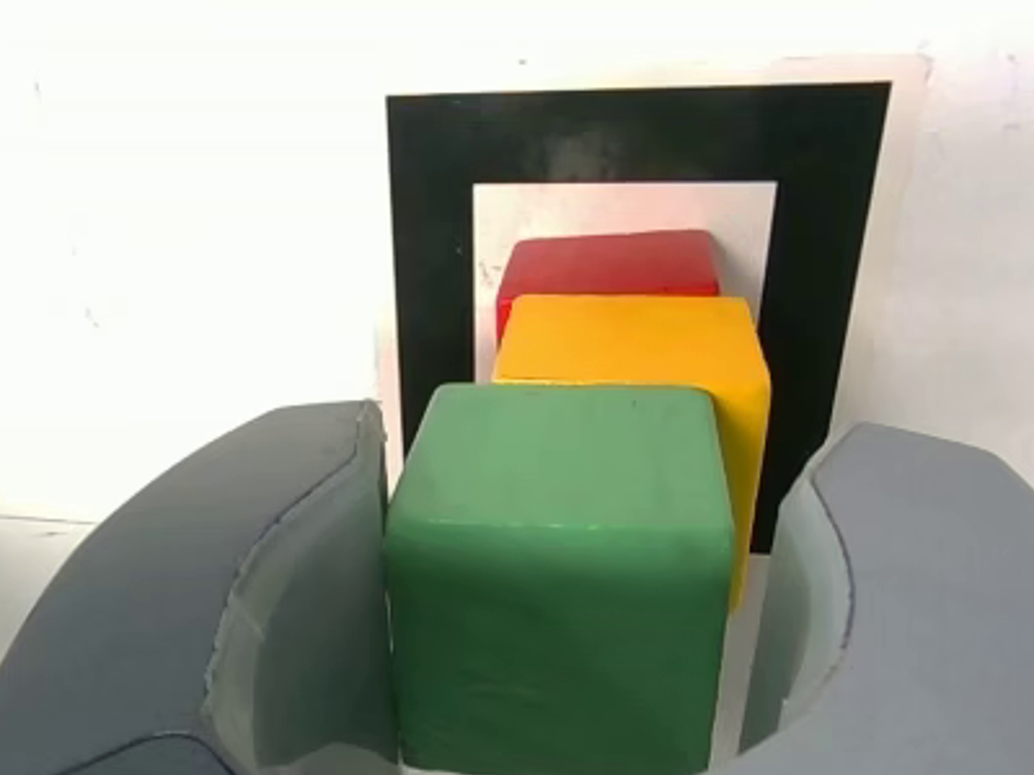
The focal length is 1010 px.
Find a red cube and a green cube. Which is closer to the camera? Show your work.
Red cube: pixel (621, 264), depth ~ 19.7 cm
Green cube: pixel (559, 543), depth ~ 10.9 cm
Compare the depths: 10.9 < 19.7
Closer: green cube
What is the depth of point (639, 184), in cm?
20.7
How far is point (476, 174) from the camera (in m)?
0.213
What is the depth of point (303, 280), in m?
0.233
